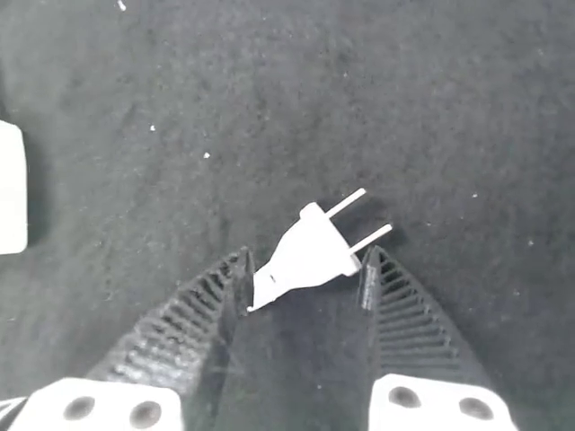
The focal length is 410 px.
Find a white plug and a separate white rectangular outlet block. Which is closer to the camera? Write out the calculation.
White plug: at (312, 255), depth ≈ 12.5 cm
Separate white rectangular outlet block: at (14, 208), depth ≈ 14.6 cm
Comparison: 12.5 < 14.6
Closer to the camera: white plug
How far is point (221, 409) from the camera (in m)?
0.140
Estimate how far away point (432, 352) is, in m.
0.088
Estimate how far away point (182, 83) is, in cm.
14.0
